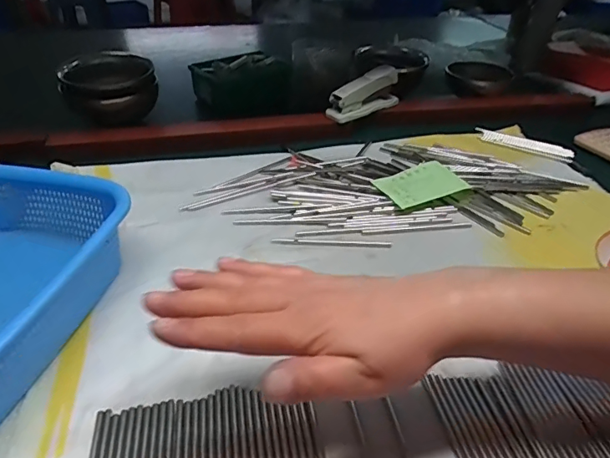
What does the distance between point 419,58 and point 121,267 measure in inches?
22.92

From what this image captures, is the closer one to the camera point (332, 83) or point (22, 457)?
point (22, 457)

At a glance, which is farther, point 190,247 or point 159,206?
point 159,206

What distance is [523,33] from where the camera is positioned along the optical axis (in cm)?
87.2

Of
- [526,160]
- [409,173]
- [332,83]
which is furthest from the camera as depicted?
[332,83]

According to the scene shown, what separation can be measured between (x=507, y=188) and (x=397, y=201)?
14.1cm

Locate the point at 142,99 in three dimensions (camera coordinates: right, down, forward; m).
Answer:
(-0.229, -0.182, 0.653)

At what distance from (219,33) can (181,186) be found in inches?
24.09

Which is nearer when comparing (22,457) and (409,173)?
(22,457)

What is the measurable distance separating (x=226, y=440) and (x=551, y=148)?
0.554m

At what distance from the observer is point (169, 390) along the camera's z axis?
1.048 feet

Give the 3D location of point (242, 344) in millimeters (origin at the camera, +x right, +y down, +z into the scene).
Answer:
(-32, 59, 236)

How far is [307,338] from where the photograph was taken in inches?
9.33

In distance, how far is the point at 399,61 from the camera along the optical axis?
30.59 inches

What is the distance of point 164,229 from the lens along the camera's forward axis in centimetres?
47.7

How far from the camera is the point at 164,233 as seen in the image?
0.471m

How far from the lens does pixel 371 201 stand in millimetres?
512

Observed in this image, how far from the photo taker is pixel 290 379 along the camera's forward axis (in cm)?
22.0

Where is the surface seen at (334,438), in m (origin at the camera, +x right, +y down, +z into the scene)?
(0.019, 0.136, 0.300)

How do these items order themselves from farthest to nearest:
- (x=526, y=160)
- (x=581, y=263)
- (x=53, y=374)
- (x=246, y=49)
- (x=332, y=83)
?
1. (x=246, y=49)
2. (x=332, y=83)
3. (x=526, y=160)
4. (x=581, y=263)
5. (x=53, y=374)

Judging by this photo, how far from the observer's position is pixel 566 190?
54.1 centimetres

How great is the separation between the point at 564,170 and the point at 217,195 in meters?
0.437

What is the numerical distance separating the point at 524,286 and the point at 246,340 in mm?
153
